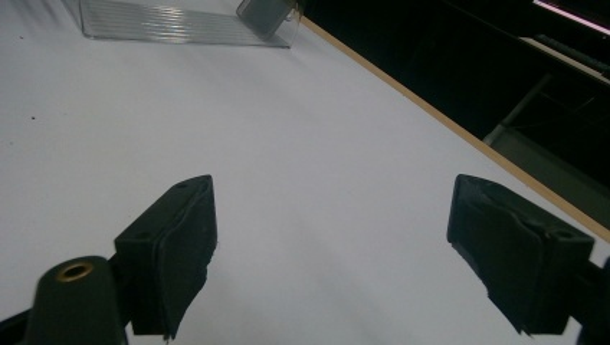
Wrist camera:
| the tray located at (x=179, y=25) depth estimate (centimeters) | 37 |
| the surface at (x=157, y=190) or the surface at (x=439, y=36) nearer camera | surface at (x=157, y=190) |
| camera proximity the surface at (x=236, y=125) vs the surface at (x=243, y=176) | surface at (x=243, y=176) |
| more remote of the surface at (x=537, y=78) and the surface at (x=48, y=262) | surface at (x=537, y=78) |
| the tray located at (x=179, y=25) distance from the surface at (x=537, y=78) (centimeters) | 161 |
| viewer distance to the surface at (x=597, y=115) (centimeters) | 147 |
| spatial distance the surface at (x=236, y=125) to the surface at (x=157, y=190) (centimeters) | 10 |
